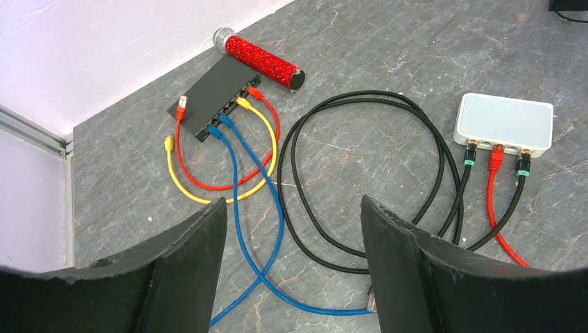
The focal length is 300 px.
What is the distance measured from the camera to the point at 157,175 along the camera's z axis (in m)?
0.532

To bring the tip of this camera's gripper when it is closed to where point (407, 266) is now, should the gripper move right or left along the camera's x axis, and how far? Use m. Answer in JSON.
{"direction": "right", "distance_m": 0.033}

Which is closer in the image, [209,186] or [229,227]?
[229,227]

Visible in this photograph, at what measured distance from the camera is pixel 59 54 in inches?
22.01

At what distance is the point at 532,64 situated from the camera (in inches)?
16.88

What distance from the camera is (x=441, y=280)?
0.066 meters

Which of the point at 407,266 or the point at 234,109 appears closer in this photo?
the point at 407,266

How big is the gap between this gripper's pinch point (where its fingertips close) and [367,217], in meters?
0.036

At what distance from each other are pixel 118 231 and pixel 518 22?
73.2 centimetres

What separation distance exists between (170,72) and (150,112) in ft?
0.353

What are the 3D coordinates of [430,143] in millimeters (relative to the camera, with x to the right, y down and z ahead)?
(184, -35, 419)

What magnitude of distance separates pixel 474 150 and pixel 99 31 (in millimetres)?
664

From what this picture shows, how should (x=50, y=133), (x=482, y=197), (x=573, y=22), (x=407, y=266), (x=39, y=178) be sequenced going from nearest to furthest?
(x=407, y=266)
(x=482, y=197)
(x=573, y=22)
(x=39, y=178)
(x=50, y=133)

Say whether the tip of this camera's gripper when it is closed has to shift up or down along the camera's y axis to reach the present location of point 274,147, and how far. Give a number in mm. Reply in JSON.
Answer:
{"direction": "up", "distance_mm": 51}

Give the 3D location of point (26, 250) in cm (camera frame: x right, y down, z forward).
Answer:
(-46.6, 14.0, 50.9)

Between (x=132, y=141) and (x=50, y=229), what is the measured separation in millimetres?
225

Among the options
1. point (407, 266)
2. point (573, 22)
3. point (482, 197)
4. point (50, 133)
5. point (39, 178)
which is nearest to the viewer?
point (407, 266)

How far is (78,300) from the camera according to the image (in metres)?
0.049

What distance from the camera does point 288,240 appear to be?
41.3 centimetres

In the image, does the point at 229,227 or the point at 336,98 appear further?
the point at 336,98

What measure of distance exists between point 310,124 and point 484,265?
0.431 metres

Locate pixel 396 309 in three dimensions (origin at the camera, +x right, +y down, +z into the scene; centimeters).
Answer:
(3.1, 4.6, 9.7)

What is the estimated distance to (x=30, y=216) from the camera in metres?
0.547

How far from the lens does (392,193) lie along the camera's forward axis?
0.402 m

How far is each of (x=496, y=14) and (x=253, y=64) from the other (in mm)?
415

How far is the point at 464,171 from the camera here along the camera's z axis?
1.223 feet

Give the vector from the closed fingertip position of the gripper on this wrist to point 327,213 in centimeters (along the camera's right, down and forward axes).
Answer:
(4.1, 4.4, 26.6)
